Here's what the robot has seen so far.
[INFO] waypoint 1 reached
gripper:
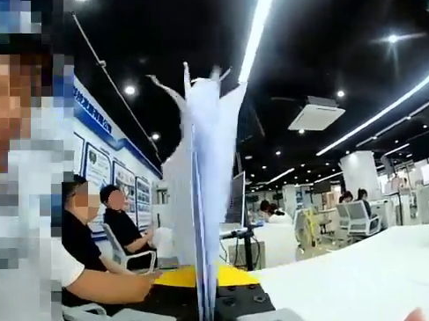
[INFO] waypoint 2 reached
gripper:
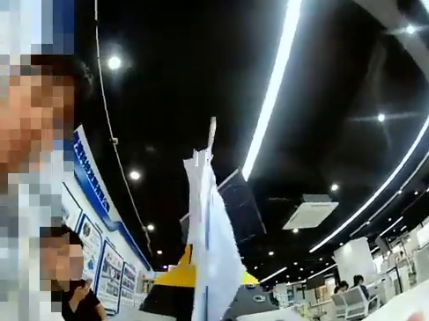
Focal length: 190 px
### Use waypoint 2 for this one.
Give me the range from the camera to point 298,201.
About 3.01 m from the camera.

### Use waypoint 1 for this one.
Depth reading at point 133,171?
The depth is 3.31 m.

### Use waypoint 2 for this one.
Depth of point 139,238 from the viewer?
Looks like 3.70 m.

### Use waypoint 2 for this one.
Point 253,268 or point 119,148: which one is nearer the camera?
The closer one is point 119,148.

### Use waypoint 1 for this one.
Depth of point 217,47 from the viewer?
About 2.01 m from the camera.

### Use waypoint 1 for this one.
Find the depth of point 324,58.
Maybe 2.05 m.

